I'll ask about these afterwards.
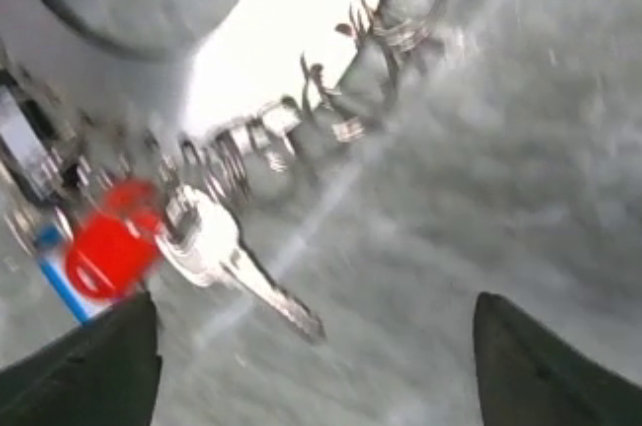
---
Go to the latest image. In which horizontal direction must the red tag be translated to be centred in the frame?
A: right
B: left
A
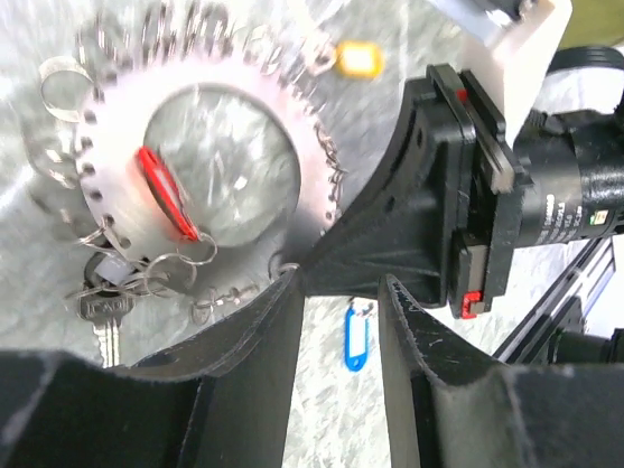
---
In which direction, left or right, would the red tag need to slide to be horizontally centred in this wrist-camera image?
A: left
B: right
B
